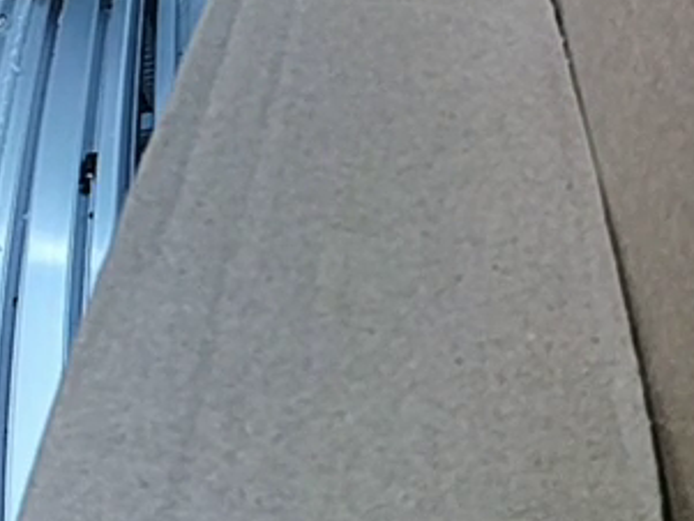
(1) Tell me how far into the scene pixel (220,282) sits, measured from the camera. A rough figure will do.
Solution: approximately 0.07m
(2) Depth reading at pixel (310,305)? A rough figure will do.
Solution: approximately 0.07m
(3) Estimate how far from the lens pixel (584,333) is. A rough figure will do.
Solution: approximately 0.06m
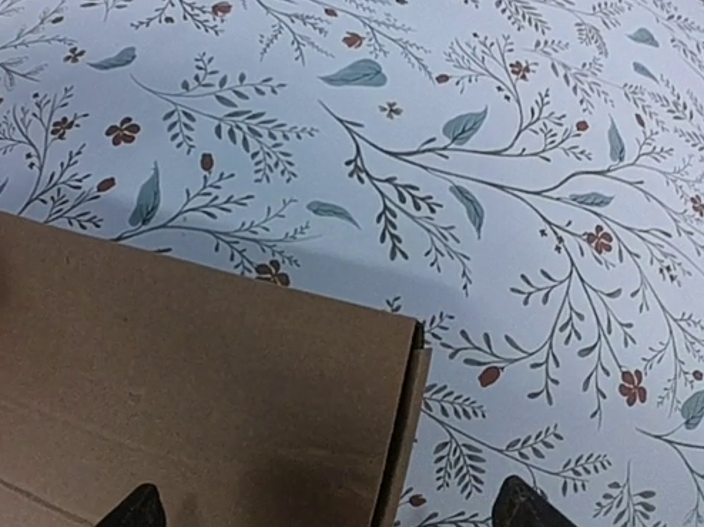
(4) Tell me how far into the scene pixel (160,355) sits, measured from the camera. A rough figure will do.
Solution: approximately 0.14m
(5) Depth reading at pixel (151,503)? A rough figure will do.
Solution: approximately 0.09m
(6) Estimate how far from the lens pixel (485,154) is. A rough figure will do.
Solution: approximately 0.23m
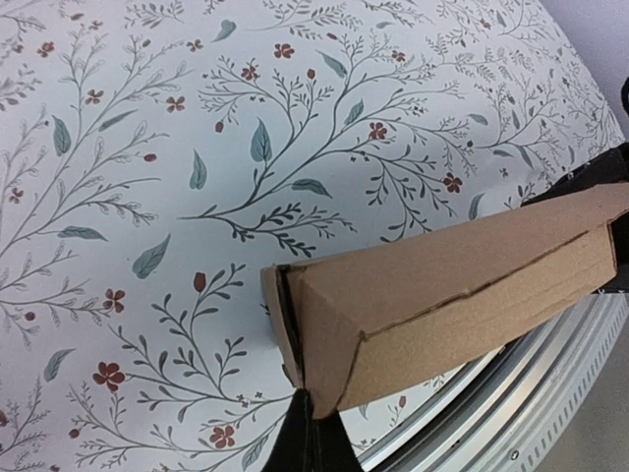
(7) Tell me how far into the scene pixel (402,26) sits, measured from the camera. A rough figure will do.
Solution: approximately 0.28m
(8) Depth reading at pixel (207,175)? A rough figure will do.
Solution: approximately 0.20m
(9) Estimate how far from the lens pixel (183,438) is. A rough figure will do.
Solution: approximately 0.17m
